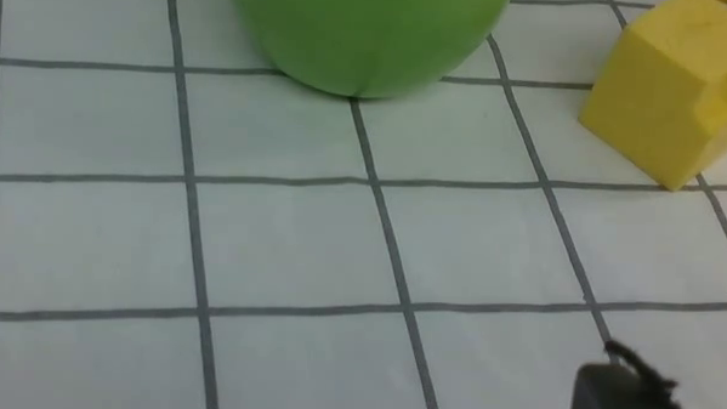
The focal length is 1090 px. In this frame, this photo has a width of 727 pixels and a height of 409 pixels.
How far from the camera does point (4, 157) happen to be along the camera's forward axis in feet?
0.862

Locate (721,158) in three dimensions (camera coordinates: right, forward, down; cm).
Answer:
(10.4, 32.8, -1.4)

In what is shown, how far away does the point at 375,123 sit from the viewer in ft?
0.993

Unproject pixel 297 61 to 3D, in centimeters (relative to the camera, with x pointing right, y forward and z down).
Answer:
(-1.7, 29.0, -3.8)

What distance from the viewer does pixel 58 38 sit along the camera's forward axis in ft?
0.968

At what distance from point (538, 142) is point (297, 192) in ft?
0.249

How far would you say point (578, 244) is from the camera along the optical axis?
29.1cm

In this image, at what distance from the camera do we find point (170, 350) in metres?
0.239

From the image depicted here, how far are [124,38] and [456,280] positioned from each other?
114 mm

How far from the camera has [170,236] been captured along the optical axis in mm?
260

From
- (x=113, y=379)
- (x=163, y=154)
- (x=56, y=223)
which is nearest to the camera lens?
(x=113, y=379)

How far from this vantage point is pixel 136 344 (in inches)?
9.36

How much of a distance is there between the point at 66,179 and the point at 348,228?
0.071 meters

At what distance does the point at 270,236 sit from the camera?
0.877 ft

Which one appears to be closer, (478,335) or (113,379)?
(113,379)

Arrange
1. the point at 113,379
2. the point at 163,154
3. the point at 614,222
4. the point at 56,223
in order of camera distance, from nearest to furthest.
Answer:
the point at 113,379, the point at 56,223, the point at 163,154, the point at 614,222

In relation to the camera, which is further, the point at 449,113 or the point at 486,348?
the point at 449,113

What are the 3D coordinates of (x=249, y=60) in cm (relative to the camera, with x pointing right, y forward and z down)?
(-3.2, 30.8, -4.1)

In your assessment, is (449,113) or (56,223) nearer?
(56,223)

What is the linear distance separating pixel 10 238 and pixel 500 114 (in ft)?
0.470

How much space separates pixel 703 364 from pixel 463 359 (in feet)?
0.203

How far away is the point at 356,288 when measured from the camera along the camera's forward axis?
263mm
